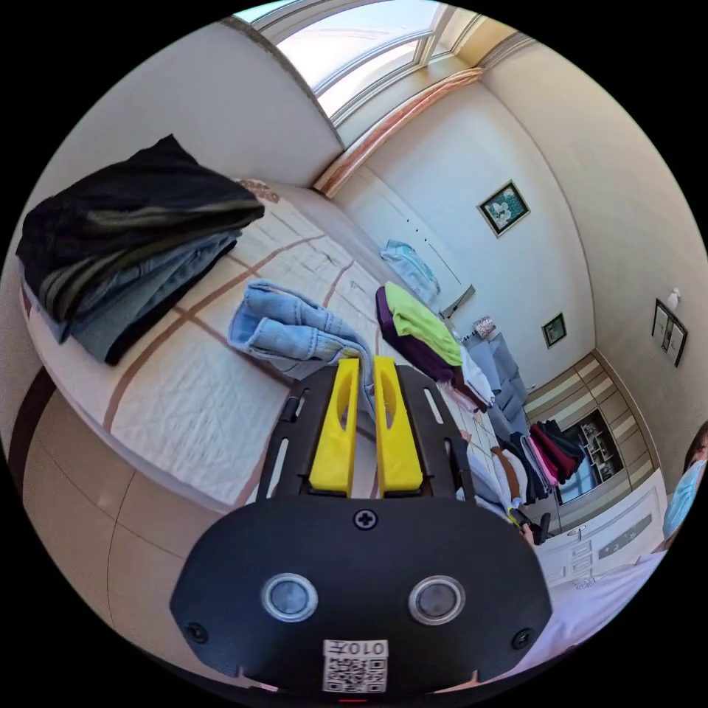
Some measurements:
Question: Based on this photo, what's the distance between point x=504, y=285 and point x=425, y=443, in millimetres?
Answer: 3521 millimetres

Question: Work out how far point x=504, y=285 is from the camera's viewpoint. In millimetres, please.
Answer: 2525 millimetres

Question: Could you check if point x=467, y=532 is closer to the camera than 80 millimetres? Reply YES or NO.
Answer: YES

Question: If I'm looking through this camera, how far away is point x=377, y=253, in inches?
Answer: 74 inches

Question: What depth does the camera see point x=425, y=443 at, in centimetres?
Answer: 7 centimetres

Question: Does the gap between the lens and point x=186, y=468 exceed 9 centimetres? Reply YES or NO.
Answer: YES

